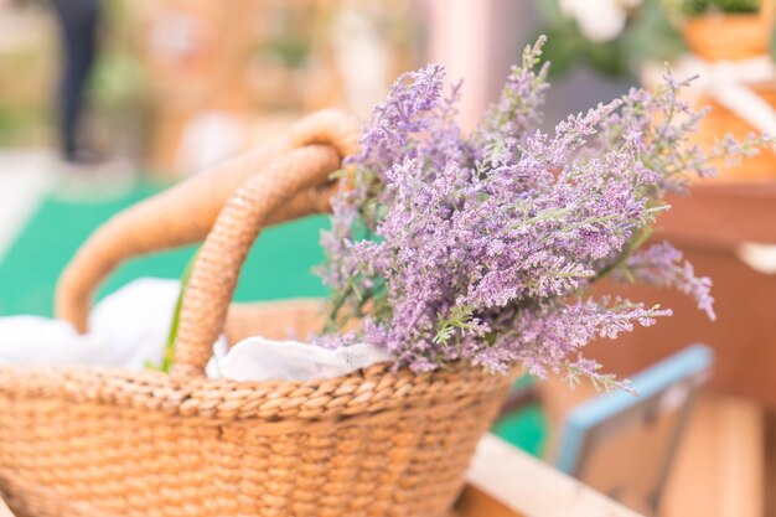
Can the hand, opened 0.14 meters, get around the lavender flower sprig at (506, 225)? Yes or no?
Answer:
no
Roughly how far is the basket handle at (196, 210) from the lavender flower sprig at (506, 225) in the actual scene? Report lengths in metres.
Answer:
about 0.282 meters
